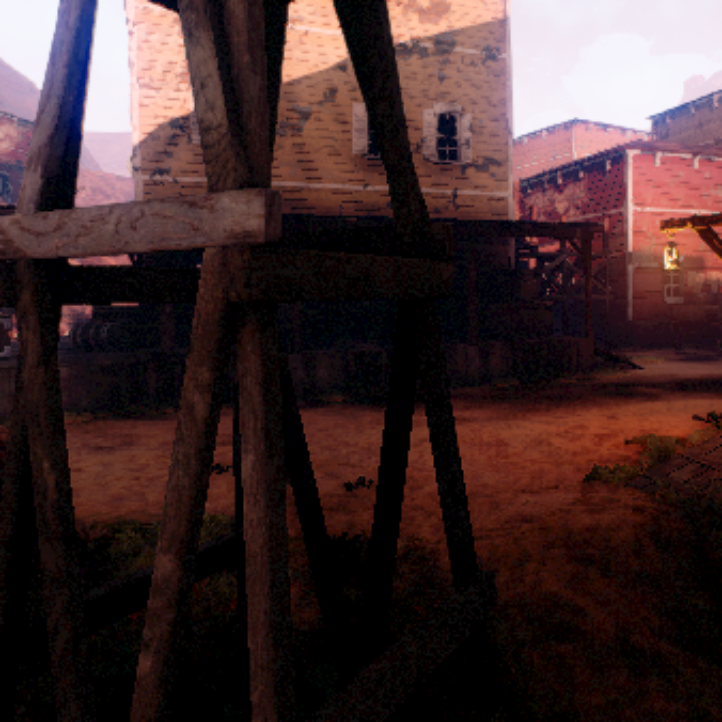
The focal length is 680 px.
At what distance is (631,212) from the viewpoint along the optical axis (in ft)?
75.0

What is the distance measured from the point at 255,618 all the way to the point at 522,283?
1616 cm

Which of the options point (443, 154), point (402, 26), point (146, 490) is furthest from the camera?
point (443, 154)

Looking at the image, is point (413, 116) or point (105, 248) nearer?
point (105, 248)

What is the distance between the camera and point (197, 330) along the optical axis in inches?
96.8

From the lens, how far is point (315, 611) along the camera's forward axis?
4717 millimetres

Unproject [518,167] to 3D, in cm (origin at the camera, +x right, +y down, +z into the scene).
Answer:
(1177, -1435, 4888)

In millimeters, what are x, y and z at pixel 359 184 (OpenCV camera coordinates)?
(63, -4747, 18362)

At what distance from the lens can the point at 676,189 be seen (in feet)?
76.5

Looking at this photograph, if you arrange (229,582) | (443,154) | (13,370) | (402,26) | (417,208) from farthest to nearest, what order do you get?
1. (443,154)
2. (402,26)
3. (13,370)
4. (229,582)
5. (417,208)

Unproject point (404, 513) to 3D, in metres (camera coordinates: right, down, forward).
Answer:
(0.46, 1.47, 6.70)

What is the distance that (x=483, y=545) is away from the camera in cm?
521

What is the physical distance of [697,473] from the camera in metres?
5.89

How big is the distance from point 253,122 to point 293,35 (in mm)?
16984

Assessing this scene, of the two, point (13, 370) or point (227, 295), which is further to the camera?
point (13, 370)

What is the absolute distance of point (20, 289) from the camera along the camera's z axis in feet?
9.94

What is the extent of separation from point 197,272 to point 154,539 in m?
3.11

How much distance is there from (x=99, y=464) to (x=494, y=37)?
15961mm

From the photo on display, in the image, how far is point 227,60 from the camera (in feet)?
8.08

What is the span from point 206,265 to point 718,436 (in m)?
5.70

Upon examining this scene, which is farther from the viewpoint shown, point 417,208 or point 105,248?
point 417,208

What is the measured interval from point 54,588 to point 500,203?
59.7 ft

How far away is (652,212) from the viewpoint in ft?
75.9
